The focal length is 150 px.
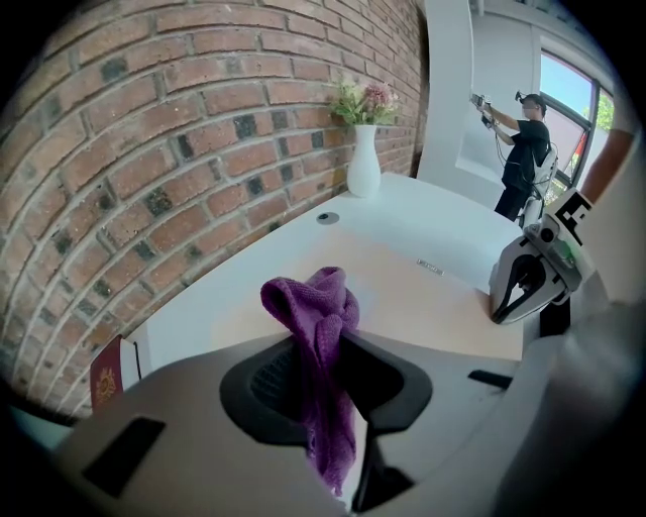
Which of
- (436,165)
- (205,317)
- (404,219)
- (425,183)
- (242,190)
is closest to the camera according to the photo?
(205,317)

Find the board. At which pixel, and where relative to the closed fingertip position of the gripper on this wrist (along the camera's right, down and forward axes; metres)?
[425, 302], offset (0.109, -0.002, 0.042)

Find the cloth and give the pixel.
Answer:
(314, 313)

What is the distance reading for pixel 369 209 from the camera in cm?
40.3

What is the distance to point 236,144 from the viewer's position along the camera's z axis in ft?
0.735

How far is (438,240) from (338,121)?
16.45 inches

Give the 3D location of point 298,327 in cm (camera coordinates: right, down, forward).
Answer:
(-1.3, 3.8, 7.8)

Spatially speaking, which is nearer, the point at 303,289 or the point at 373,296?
the point at 303,289

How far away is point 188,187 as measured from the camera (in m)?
0.199

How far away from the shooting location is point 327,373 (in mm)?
74

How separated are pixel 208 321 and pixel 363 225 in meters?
0.373

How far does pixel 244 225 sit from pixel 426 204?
1.690ft

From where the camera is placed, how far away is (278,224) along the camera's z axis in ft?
1.276

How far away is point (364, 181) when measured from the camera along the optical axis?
0.416 meters

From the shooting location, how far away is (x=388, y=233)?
12.94 inches

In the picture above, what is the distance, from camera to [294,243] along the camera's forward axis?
0.329 m

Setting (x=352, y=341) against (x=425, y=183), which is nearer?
(x=352, y=341)

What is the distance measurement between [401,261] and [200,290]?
364 mm

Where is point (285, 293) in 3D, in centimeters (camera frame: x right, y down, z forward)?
(-2.2, 2.1, 8.6)
